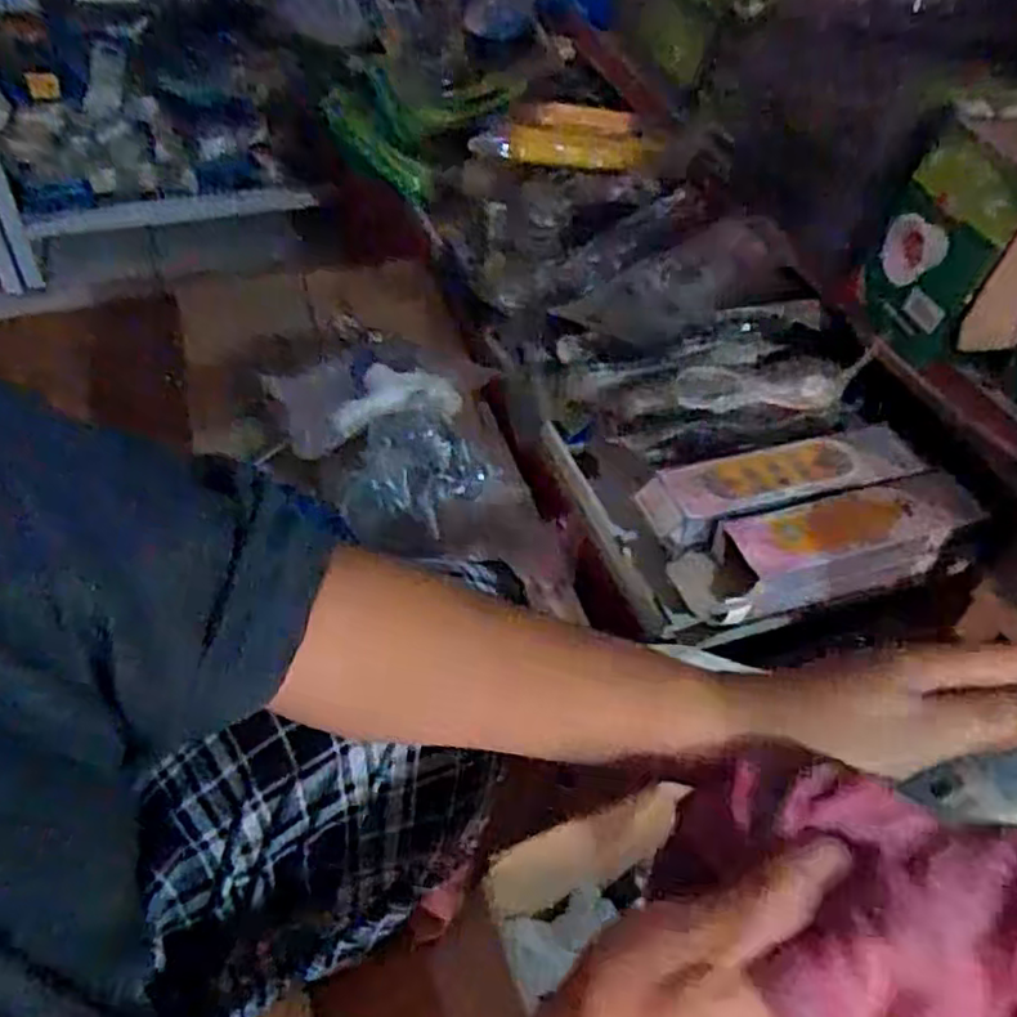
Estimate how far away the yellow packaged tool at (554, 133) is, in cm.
91.1
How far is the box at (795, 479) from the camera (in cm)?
70.3
